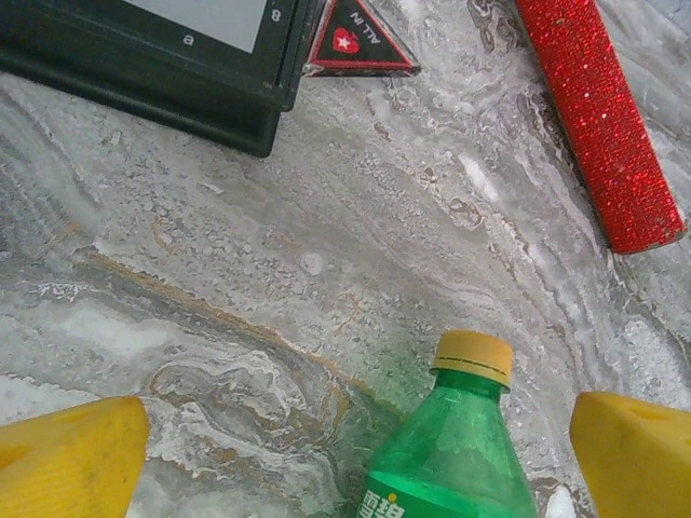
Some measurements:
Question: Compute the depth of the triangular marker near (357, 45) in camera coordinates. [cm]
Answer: 21.8 cm

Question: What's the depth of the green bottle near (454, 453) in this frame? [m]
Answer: 0.144 m

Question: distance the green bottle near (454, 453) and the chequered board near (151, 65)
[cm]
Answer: 16.9 cm

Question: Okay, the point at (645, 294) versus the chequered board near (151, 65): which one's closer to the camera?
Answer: the chequered board near (151, 65)

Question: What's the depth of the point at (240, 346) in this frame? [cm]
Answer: 17.0 cm

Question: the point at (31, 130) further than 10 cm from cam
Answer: yes

